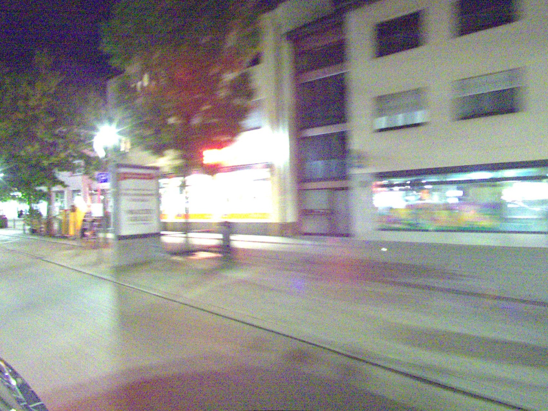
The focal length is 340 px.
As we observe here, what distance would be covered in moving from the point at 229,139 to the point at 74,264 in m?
5.62

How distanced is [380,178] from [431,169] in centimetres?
184

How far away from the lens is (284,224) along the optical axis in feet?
51.0

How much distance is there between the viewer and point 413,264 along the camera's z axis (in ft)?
27.8

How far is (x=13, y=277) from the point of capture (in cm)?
803

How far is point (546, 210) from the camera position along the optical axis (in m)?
10.9

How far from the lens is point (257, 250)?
1187 centimetres

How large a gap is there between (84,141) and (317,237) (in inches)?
519

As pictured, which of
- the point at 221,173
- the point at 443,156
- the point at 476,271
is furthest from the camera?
the point at 443,156

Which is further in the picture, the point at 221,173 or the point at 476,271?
the point at 221,173

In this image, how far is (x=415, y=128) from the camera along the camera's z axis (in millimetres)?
12230

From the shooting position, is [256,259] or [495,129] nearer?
[256,259]

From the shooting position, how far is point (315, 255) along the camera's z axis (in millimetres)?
10138

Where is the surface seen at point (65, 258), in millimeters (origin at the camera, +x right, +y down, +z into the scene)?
(-6466, 1605, 10741)

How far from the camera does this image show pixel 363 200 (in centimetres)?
1344

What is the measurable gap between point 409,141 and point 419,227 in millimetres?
3088

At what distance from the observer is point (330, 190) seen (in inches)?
594

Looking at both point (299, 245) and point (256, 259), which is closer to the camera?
point (256, 259)

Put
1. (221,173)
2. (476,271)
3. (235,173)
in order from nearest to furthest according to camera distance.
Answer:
(476,271) → (221,173) → (235,173)

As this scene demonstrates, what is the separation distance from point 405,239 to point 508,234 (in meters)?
3.18

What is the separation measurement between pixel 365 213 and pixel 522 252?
17.2ft

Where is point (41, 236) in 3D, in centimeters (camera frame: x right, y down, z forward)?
(-1349, 176, 2005)

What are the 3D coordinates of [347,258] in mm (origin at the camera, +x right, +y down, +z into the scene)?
(2050, 1445, 9528)
